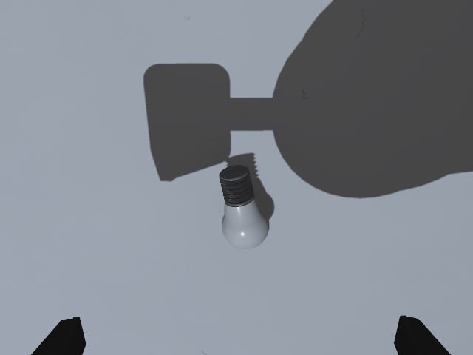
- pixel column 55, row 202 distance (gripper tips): 10.4 cm.
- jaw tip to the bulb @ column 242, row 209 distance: 5.5 cm.
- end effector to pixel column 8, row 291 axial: 7.0 cm.
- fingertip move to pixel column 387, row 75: Right 5.3 cm, up 5.1 cm, forward 7.1 cm.
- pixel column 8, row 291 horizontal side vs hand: Left.
